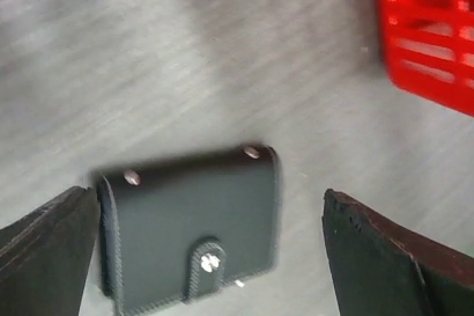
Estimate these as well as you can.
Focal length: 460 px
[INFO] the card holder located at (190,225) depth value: 0.246 metres.
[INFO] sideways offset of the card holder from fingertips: 0.012 metres to the left.
